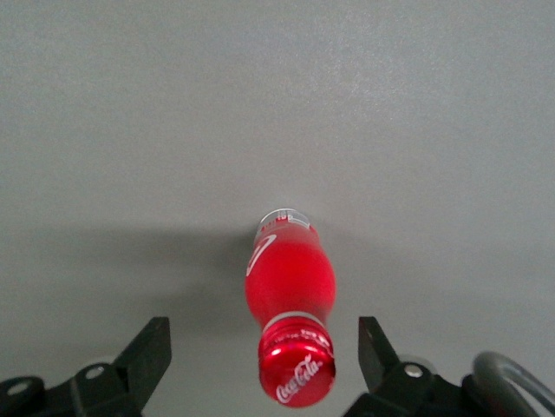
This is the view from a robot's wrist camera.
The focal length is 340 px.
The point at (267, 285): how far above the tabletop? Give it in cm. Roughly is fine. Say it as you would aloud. Thirteen centimetres.
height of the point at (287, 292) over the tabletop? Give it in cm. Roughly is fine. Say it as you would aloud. Fourteen centimetres.
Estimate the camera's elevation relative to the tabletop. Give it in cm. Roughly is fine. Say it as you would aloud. Twenty-eight centimetres.
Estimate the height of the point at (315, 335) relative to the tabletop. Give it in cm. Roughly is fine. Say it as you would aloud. Seventeen centimetres.
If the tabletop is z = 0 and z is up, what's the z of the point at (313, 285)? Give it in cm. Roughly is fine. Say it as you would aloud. Thirteen centimetres.
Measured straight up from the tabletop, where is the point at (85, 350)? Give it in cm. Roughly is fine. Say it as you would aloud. Zero centimetres.
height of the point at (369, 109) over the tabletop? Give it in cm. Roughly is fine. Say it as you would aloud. Zero centimetres.
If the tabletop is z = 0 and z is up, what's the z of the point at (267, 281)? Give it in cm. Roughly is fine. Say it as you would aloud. Thirteen centimetres.
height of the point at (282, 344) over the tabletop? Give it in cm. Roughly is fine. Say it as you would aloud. Eighteen centimetres.
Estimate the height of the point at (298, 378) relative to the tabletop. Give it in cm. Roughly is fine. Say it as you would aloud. Eighteen centimetres.
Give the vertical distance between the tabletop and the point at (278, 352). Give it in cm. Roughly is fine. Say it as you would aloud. Eighteen centimetres.
